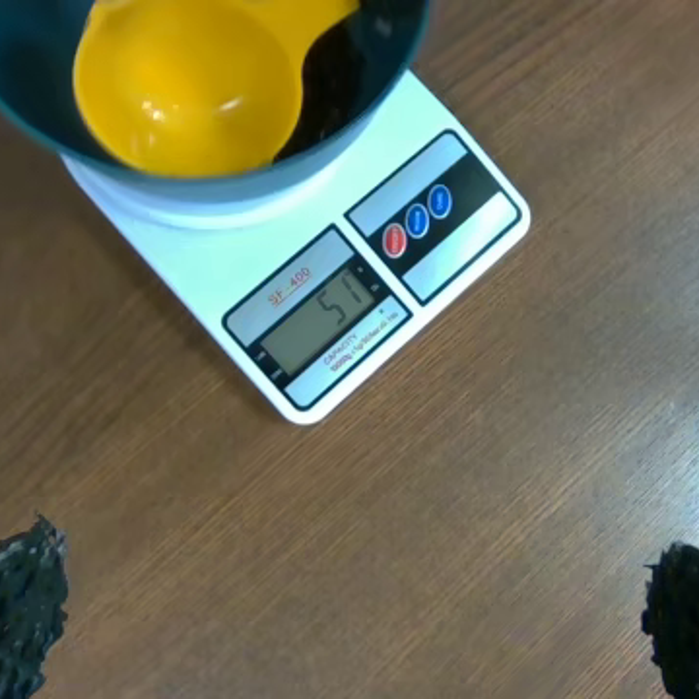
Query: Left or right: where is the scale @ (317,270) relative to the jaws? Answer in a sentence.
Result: In this image, the scale @ (317,270) sits on the gripper's left.
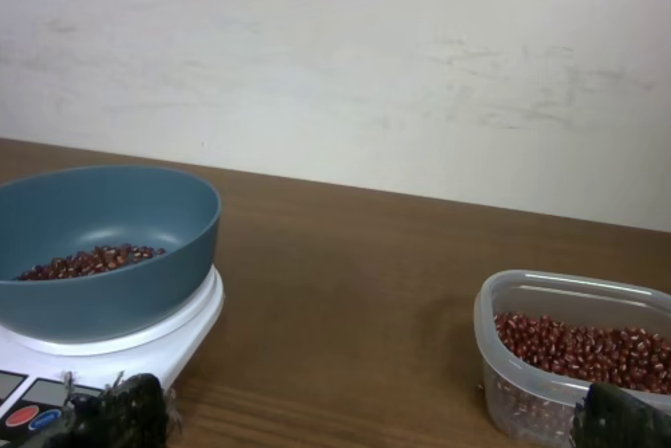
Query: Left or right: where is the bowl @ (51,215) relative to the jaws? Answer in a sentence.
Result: In this image, the bowl @ (51,215) sits on the gripper's left.
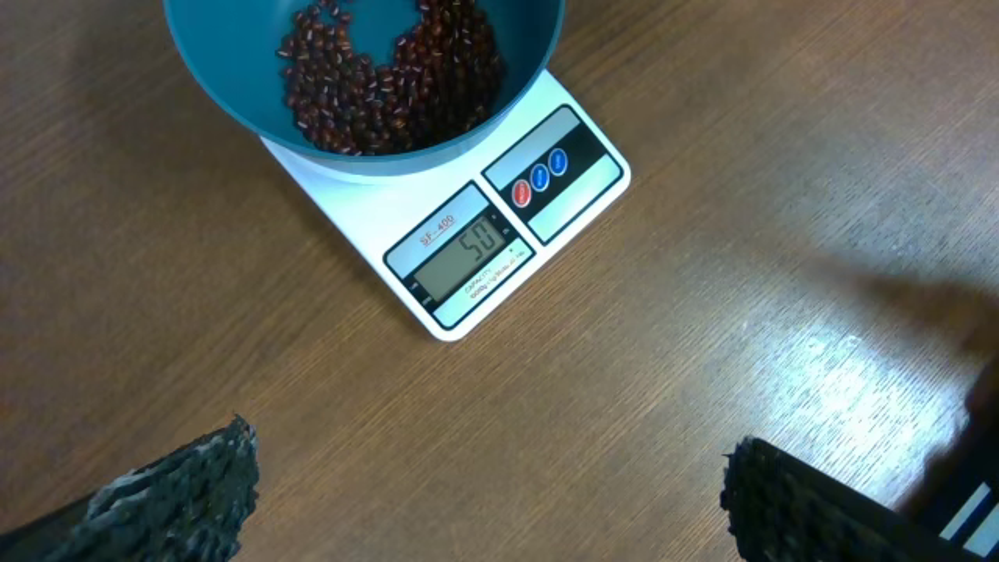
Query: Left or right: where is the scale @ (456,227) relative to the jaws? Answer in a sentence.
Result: In this image, the scale @ (456,227) sits on the gripper's left.
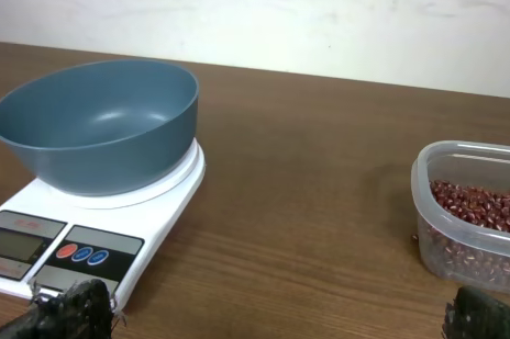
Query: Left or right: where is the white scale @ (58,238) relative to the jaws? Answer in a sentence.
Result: In this image, the white scale @ (58,238) sits on the gripper's left.
